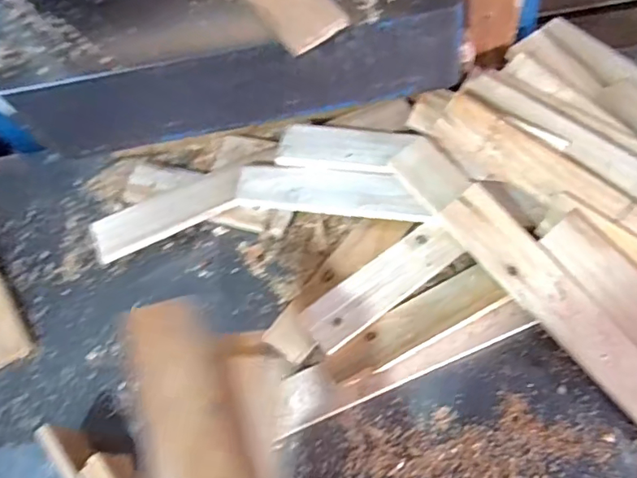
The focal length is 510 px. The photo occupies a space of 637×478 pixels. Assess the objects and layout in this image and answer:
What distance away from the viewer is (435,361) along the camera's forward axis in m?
0.642

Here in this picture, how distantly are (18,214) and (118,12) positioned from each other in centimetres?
39.7

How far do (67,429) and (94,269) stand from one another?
0.783 feet

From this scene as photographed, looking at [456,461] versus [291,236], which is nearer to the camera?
[456,461]

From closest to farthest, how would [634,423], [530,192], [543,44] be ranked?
[634,423]
[530,192]
[543,44]

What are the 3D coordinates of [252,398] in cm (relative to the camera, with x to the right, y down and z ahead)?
(-5.9, 15.5, 49.5)

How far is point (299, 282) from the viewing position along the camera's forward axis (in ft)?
2.464

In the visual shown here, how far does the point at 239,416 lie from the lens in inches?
19.08

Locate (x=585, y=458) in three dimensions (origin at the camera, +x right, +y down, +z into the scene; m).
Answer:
(0.324, 0.266, 0.551)

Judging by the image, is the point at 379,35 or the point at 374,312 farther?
the point at 374,312

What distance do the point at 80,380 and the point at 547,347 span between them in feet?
2.090

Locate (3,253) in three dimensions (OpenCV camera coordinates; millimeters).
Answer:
(-463, 29, 876)

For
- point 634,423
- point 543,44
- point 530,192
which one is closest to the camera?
point 634,423

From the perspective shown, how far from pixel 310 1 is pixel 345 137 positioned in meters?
0.207

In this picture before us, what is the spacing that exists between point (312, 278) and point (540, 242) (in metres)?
0.321

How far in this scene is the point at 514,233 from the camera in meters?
0.632

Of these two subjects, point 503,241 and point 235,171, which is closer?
point 503,241

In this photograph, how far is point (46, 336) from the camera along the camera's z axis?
31.27 inches

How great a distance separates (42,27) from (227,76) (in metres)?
0.212

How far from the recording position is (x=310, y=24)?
0.593m

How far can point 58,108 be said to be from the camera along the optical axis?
0.651 meters

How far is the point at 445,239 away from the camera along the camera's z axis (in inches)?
27.62

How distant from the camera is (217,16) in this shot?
63.6 cm
